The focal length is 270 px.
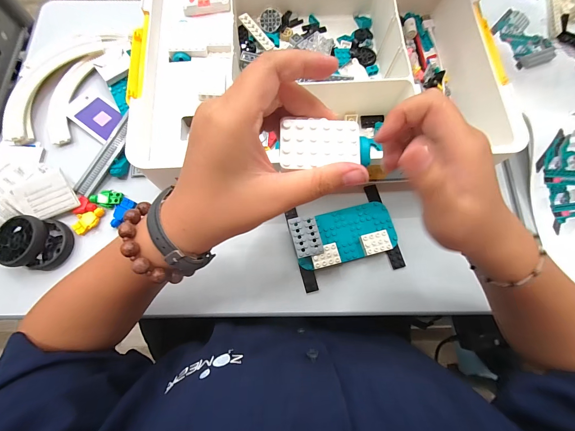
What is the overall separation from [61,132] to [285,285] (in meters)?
0.371

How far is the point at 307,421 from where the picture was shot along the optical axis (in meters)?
0.162

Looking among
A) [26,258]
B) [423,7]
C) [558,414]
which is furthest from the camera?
[423,7]

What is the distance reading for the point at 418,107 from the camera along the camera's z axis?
16.2 cm

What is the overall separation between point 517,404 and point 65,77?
64.0 cm

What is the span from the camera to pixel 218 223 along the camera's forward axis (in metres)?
0.150

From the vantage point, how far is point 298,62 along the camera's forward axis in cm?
14.0

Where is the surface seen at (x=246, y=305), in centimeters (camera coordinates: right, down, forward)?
(-4.8, 10.7, 31.1)

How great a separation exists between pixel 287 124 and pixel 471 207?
0.392ft

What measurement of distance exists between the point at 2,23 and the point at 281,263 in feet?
4.518

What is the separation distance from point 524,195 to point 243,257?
380mm

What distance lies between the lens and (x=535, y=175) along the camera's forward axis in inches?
14.00

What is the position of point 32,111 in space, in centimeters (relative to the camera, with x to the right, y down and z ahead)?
(-35.5, -14.4, 36.4)

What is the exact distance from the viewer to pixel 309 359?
0.215m

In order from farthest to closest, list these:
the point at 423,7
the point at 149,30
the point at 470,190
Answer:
1. the point at 423,7
2. the point at 149,30
3. the point at 470,190

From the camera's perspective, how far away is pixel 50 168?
334 millimetres

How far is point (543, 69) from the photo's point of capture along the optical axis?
16.42 inches

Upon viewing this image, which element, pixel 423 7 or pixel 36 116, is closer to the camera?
pixel 36 116

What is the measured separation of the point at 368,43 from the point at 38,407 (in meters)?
0.533

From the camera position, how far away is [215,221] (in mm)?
149

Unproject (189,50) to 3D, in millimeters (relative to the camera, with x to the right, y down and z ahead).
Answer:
(-121, -202, 329)

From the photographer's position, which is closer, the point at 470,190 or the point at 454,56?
the point at 470,190
